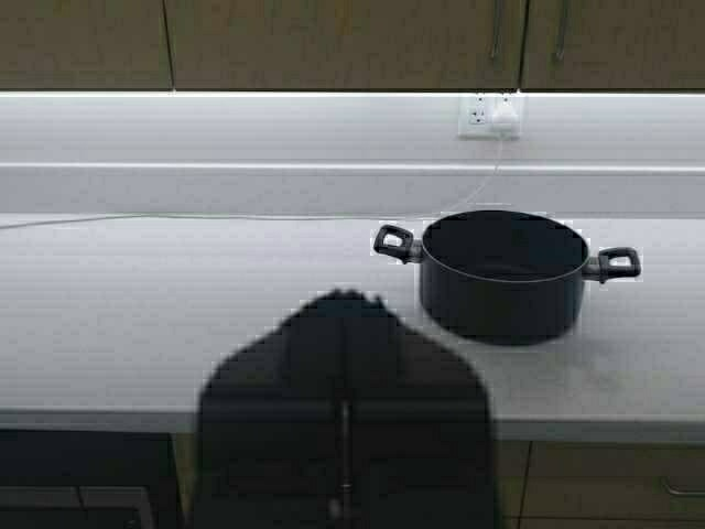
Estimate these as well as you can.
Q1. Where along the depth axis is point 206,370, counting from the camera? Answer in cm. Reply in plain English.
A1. The camera sees point 206,370 at a depth of 84 centimeters.

